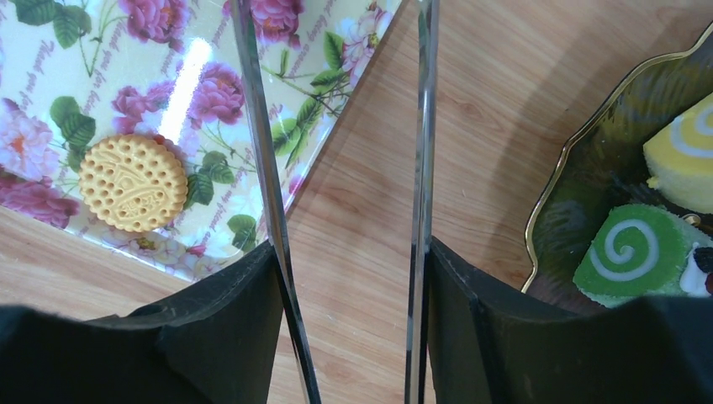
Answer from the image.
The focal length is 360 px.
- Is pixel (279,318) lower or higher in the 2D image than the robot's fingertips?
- lower
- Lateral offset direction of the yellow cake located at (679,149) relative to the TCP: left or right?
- right
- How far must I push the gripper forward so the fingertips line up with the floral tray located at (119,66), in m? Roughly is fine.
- about 0.07 metres
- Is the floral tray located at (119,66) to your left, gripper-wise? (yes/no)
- yes
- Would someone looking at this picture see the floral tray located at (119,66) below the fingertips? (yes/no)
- no
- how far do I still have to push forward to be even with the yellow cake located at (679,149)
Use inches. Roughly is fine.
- about 2 inches
